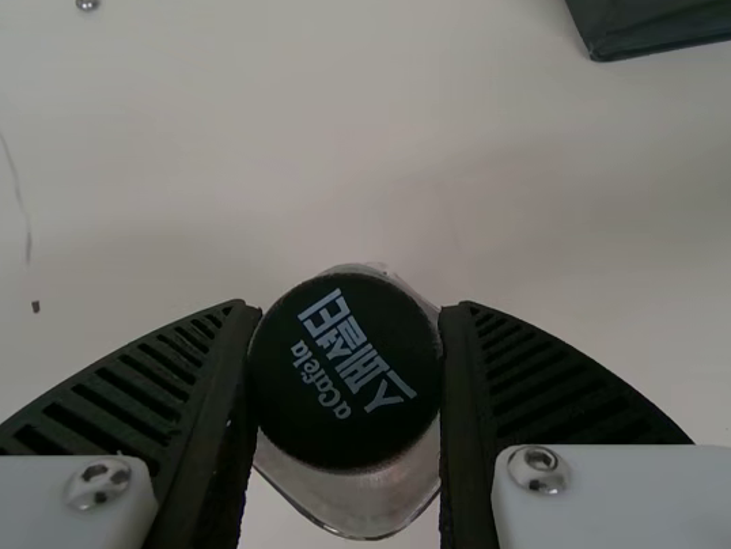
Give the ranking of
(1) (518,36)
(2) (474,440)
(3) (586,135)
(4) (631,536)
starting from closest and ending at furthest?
(4) (631,536) → (2) (474,440) → (3) (586,135) → (1) (518,36)

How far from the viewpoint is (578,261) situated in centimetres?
29.7

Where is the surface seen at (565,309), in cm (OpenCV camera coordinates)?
(11.1, 1.9, 28.9)

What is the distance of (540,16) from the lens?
35.3 centimetres

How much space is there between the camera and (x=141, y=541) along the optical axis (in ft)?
0.220

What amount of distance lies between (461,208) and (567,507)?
25.5 cm

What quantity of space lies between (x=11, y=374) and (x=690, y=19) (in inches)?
17.65

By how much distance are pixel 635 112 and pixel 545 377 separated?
302 millimetres

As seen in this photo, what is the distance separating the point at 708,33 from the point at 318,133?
0.272m

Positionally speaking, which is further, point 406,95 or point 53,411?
point 406,95

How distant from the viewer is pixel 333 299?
107 mm

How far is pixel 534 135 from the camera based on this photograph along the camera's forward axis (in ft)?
1.061

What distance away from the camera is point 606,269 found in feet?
0.971

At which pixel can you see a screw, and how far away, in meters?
(87, 3), 0.349 meters

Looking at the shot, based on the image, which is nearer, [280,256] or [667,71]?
[280,256]

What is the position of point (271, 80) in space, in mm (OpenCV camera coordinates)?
(-59, -121, 333)

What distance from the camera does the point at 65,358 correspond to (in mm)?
277

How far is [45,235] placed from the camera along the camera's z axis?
0.979ft
